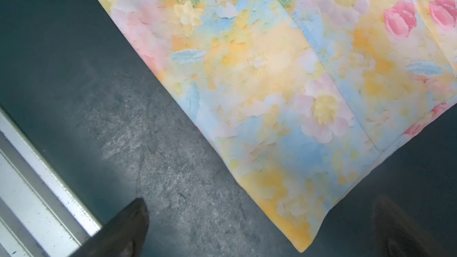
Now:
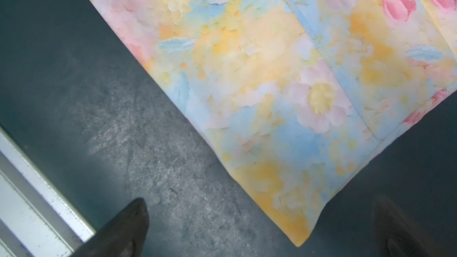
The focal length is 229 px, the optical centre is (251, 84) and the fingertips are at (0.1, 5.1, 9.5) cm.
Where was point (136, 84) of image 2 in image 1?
[148, 92]
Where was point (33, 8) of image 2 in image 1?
[53, 21]
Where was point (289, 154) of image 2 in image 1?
[294, 162]
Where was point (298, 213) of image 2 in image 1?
[301, 220]
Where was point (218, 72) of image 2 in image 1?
[227, 83]
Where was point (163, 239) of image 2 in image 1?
[172, 242]
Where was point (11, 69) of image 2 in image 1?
[32, 77]
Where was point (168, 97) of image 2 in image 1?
[179, 106]
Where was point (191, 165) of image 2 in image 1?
[199, 171]
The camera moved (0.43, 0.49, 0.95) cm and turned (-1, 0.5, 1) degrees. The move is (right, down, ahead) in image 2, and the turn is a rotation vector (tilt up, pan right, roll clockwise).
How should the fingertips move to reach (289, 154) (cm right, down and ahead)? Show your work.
In image 1: (294, 162)
Lens distortion: small
Corrected for the turn = (294, 162) rotated by (1, -0.5, -1) degrees = (293, 157)
Disparity in x = 293 - 289 = 4 px, too small to triangulate
Depth by eye ≈ 18.7 cm
Right of the camera ≈ 3.1 cm
Down from the camera ≈ 5.3 cm
Offset = (right, down, depth) - fingertips = (3.1, 5.3, 18.7) - (0.1, 5.1, 9.5) = (3.0, 0.2, 9.2) cm
If I closed now, would that point be between the fingertips? no
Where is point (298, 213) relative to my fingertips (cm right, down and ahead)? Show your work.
In image 1: (301, 220)
Lens distortion: small
Corrected for the turn = (301, 220) rotated by (1, -0.5, -1) degrees = (301, 214)
Disparity in x = 301 - 298 = 3 px, too small to triangulate
Depth by eye ≈ 18.4 cm
Right of the camera ≈ 3.7 cm
Down from the camera ≈ 9.7 cm
Offset = (right, down, depth) - fingertips = (3.7, 9.7, 18.4) - (0.1, 5.1, 9.5) = (3.6, 4.6, 8.9) cm
If I closed now, would that point be between the fingertips? no
